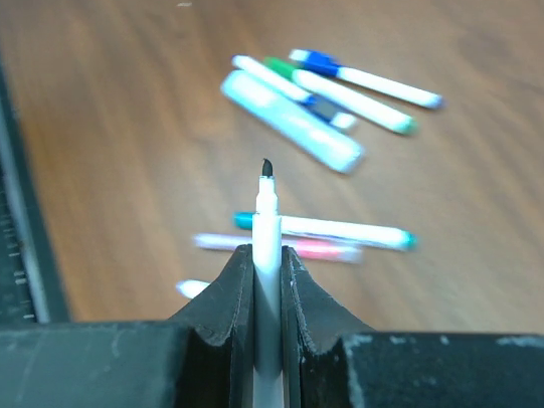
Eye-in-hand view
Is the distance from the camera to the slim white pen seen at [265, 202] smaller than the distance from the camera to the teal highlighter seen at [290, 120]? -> yes
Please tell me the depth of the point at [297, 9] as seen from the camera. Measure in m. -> roughly 0.324 m
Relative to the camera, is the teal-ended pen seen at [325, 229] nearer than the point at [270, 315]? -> no
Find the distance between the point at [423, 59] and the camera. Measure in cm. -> roughly 28.6 cm
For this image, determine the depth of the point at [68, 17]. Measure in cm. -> roughly 39.4 cm
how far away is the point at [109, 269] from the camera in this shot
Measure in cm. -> roughly 31.6 cm
